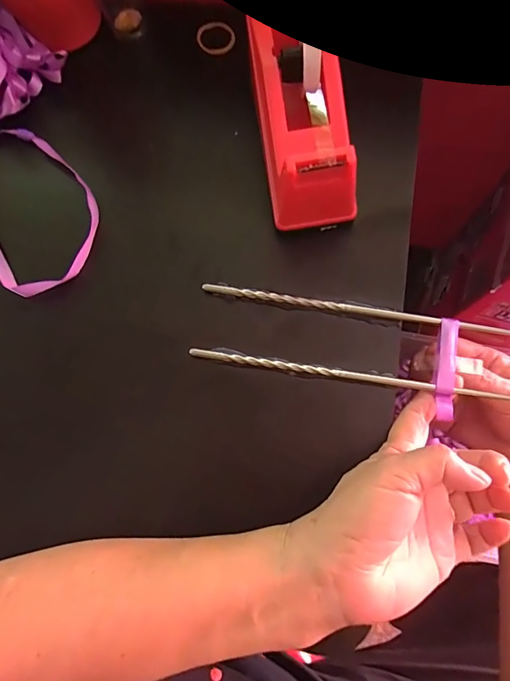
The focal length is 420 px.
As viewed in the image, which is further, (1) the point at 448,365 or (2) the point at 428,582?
(1) the point at 448,365

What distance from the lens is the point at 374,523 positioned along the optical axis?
210 mm

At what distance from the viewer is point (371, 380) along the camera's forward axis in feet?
0.941

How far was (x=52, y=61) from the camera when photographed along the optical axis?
14.88 inches

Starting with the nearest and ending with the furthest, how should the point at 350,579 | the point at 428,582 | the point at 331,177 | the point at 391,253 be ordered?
the point at 350,579 → the point at 428,582 → the point at 331,177 → the point at 391,253

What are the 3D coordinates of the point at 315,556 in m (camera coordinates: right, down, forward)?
(0.031, 0.110, 0.213)

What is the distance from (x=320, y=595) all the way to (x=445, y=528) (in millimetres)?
90

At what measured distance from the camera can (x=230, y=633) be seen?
21.6 centimetres

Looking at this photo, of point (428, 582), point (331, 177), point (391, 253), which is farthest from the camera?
point (391, 253)

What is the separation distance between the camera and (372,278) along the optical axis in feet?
1.041

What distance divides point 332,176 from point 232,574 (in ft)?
0.786

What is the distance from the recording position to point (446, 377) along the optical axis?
10.94 inches

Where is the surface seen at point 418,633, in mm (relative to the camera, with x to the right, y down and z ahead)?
(193, 346, 494)

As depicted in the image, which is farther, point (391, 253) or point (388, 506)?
point (391, 253)

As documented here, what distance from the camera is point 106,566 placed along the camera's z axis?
231 millimetres

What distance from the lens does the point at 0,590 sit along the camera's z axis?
0.720 feet

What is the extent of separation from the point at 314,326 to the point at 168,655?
0.211m

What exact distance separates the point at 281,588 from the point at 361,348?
0.518 ft

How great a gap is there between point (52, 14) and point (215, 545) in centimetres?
43.9

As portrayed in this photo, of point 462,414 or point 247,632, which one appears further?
point 462,414

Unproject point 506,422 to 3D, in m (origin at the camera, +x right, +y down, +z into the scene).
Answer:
(0.179, 0.058, 0.298)

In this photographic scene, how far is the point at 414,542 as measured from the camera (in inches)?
9.32

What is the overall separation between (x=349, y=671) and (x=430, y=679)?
0.082 m
